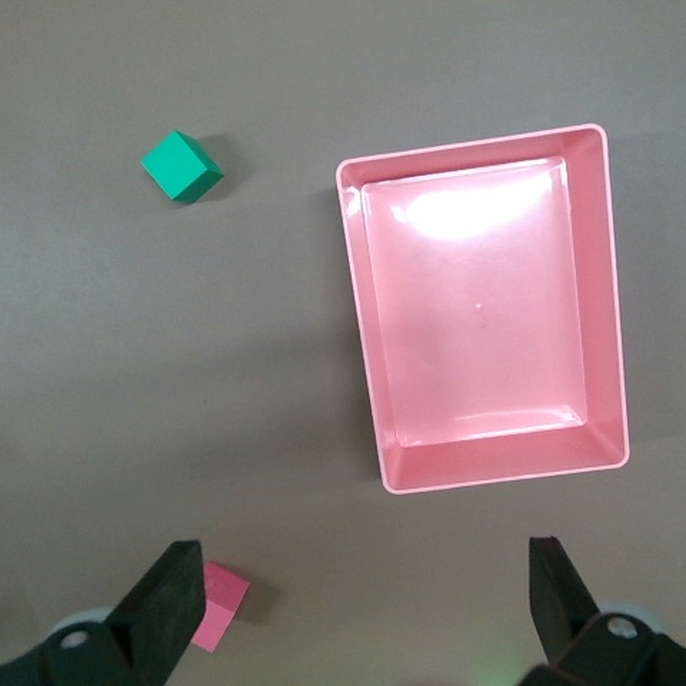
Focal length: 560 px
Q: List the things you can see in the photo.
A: A pink bin, a green block, a pink block and two black gripper fingers are on or above a gray surface.
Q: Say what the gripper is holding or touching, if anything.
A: The gripper's fingers are wide apart and nothing is held between them, though one finger partly hides a pink block.
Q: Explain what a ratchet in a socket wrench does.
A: It lets the handle swing back without turning the fastener, so you can keep tightening or loosening without removing the tool.
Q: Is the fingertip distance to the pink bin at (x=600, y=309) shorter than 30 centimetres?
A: no
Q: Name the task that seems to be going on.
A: Probably putting blocks into a bin
